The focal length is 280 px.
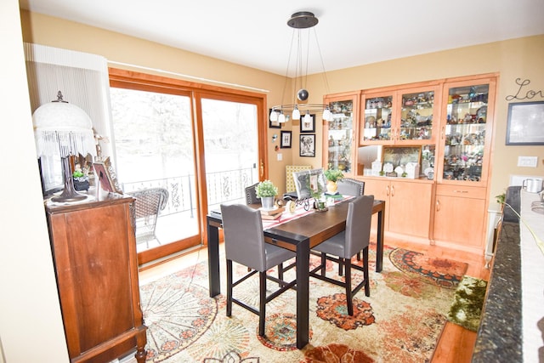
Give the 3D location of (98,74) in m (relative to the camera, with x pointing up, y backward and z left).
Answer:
(1.01, -2.64, 1.64)

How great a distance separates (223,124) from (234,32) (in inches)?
55.9

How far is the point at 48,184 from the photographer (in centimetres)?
212

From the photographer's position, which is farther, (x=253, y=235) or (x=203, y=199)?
(x=203, y=199)

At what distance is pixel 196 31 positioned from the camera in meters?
2.84

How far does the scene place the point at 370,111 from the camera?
14.0ft

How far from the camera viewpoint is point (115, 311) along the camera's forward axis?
1803mm

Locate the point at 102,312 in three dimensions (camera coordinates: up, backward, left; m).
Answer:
(-0.82, -1.75, 1.06)

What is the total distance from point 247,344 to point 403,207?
2916mm

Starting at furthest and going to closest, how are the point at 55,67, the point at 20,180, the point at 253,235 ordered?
1. the point at 55,67
2. the point at 253,235
3. the point at 20,180

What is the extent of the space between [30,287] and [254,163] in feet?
11.1

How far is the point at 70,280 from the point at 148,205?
1705 mm

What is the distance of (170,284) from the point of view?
9.41 feet

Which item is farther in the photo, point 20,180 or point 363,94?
point 363,94

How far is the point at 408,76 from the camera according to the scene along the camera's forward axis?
3.83 meters

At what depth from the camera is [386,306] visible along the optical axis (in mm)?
2422

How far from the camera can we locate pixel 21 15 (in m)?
2.29

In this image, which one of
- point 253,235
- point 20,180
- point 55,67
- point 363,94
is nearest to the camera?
point 20,180

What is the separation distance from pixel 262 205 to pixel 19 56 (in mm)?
1942

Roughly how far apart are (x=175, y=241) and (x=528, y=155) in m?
4.28

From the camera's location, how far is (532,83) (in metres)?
3.05

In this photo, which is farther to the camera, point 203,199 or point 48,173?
point 203,199

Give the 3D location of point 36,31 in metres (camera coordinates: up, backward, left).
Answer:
(1.26, -2.35, 1.97)
